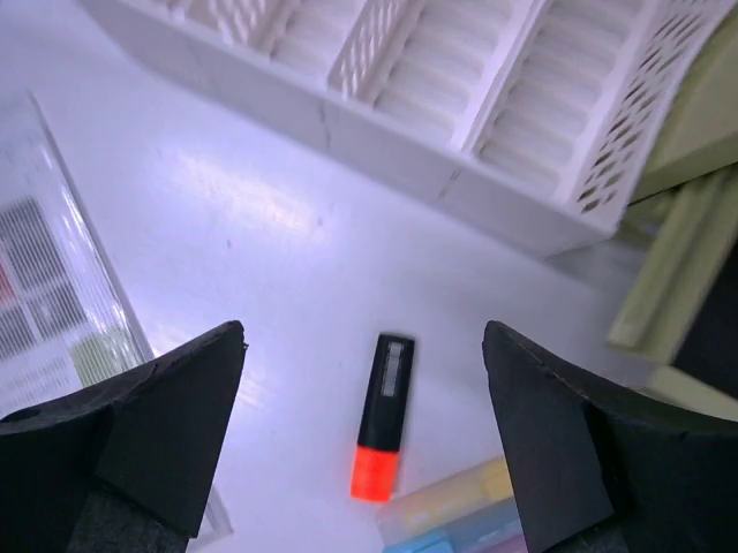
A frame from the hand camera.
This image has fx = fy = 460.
- width of the orange-and-black highlighter at (381,432): 2.6 centimetres
- est. length of the orange-and-black highlighter at (381,432): 10.4 centimetres
- the orange-and-black highlighter at (381,432) depth from viewpoint: 28.5 centimetres
